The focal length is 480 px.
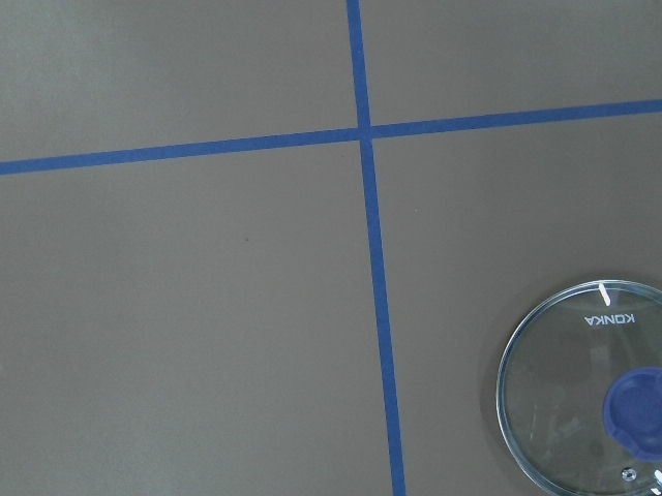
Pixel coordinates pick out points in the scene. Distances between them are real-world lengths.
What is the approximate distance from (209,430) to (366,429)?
0.12 meters

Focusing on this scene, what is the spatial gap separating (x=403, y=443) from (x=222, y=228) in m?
0.22

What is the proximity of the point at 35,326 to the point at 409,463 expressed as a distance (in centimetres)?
31.3

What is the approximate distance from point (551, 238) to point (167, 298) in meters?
0.30

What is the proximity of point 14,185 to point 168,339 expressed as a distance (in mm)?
174

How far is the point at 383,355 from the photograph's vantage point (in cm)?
37.4

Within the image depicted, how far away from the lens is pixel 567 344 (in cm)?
36.8

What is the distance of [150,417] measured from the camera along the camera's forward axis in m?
0.38

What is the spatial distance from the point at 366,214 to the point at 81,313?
23.9 centimetres

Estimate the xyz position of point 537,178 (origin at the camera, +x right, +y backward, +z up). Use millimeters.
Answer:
(161, -373, 56)

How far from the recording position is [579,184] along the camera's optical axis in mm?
373

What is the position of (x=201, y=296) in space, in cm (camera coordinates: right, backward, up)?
(-10.2, -37.8, -3.6)

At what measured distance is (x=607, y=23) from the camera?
14.72 inches

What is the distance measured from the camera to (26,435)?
14.93 inches

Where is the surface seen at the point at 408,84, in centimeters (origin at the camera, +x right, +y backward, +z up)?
(6.0, -37.7, 13.0)

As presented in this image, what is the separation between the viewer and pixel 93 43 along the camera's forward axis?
383 millimetres

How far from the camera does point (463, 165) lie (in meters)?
0.38

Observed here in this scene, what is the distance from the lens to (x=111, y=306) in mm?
379
